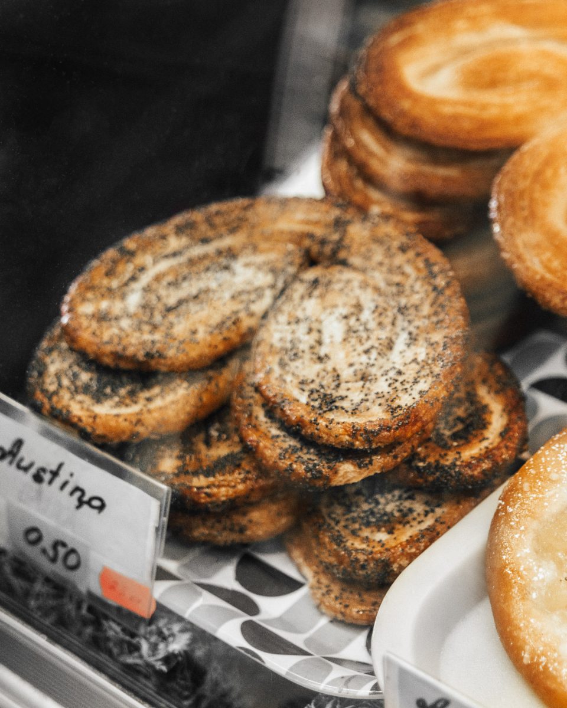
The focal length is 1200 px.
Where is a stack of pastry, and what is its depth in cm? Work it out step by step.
Position in the image: (290, 385)
Edge pixels: (71, 289), (499, 477)
Size in pixels = √((499 − 71)² + (477 − 289)²) = 467 px
True size ≈ 13.9 cm
Depth = focal length × true size ÷ size in pixels = 1200 × 13.9 ÷ 467 = 35.7 cm
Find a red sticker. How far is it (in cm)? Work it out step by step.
Position in the image: (127, 592)
Edge pixels: (100, 574), (153, 610)
Size in pixels = √((153 − 100)² + (610 − 574)²) = 64 px
True size ≈ 1.8 cm
Depth = focal length × true size ÷ size in pixels = 1200 × 1.8 ÷ 64 = 33.8 cm
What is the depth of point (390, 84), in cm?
40.9
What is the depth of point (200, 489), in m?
0.354
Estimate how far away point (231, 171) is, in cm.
43.2
